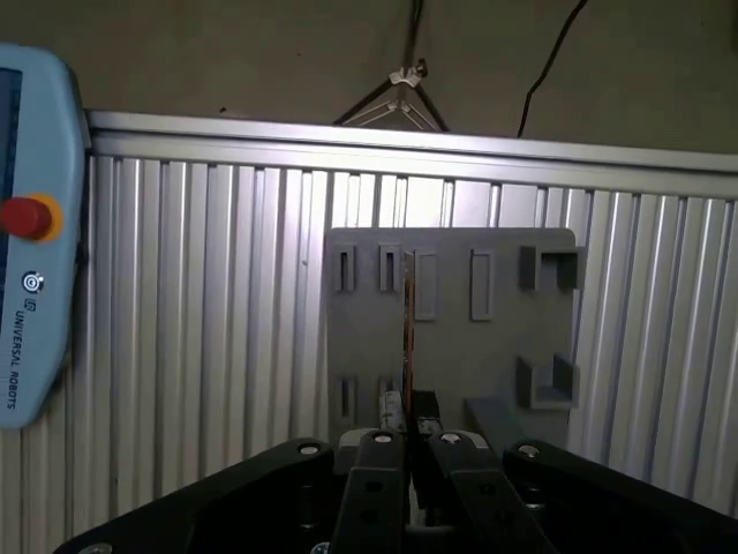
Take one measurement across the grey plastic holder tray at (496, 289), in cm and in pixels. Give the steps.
Physical size: about 20.5 cm
Edge pixels: (328, 331), (571, 337)
Size in pixels = sqrt((571 - 328)^2 + (337 - 331)^2) = 243 px
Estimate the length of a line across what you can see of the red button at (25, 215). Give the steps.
Physical size: about 2.9 cm
Edge pixels: (25, 197), (25, 238)
Size in pixels = 238 - 197 = 41 px
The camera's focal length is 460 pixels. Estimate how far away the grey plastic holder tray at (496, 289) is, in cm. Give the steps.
Depth = focal length * physical size / size in pixels = 460 * 20.5 / 243 = 38.8 cm
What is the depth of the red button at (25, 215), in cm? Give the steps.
Depth = focal length * physical size / size in pixels = 460 * 2.9 / 41 = 32.5 cm
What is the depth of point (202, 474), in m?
0.40
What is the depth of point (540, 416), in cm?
39.0
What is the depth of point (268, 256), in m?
0.38
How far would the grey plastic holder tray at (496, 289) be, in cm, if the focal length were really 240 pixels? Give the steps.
Depth = focal length * physical size / size in pixels = 240 * 20.5 / 243 = 20.2 cm
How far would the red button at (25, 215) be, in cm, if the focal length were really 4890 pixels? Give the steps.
Depth = focal length * physical size / size in pixels = 4890 * 2.9 / 41 = 345.9 cm
